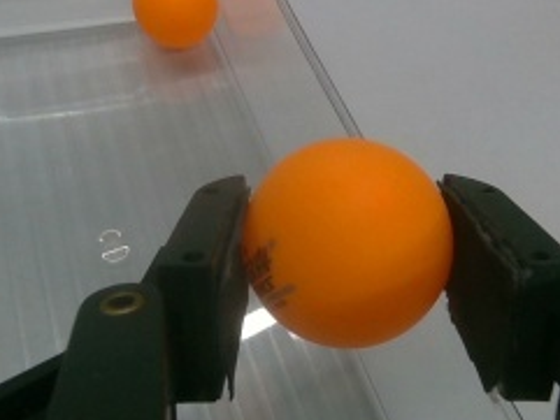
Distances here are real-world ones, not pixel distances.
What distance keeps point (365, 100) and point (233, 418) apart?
6.62 inches

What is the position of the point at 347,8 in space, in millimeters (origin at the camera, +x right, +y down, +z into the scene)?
(41, -122, 297)

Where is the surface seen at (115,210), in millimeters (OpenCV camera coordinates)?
(-68, 0, 212)

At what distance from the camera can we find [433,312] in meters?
0.21

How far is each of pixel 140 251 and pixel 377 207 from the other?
0.15 meters

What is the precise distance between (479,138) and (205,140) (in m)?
0.15

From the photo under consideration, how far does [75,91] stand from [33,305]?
0.331 feet

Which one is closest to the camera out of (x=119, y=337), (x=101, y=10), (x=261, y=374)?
(x=119, y=337)

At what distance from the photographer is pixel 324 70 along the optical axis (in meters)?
0.27

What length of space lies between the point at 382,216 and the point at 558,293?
2.6 cm

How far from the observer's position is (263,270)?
0.271ft

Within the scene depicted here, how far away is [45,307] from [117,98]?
0.330ft

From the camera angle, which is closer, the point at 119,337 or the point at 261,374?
the point at 119,337

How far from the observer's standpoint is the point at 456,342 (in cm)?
21.1

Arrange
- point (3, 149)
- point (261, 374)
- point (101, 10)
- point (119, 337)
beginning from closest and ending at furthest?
point (119, 337) < point (261, 374) < point (3, 149) < point (101, 10)

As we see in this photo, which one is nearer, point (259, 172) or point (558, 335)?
point (558, 335)

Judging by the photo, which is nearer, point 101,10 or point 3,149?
point 3,149

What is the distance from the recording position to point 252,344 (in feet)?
0.65

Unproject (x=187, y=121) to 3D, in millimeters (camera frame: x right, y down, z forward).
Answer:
(-44, -42, 238)

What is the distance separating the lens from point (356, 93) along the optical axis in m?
0.27

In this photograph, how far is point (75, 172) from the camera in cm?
21.6

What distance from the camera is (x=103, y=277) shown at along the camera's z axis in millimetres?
199

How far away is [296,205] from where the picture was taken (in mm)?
74
